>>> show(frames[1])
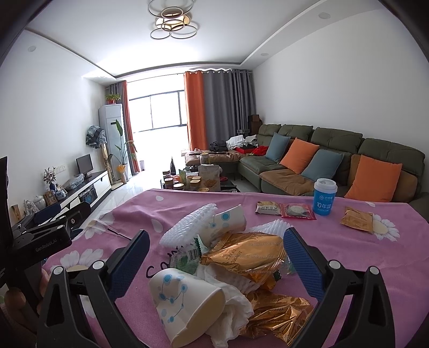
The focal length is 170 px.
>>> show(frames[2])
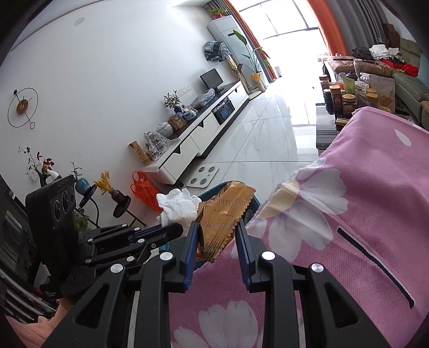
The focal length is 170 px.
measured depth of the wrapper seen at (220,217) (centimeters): 11.6
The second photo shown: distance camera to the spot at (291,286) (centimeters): 5.5
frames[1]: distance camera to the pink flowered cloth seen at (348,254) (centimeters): 19.7
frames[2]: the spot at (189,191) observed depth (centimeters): 154.0
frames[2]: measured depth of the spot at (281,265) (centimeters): 6.8
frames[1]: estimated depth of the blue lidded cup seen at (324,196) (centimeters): 31.0
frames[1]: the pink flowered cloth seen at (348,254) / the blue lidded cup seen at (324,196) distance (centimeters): 14.8
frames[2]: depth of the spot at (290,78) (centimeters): 255.3
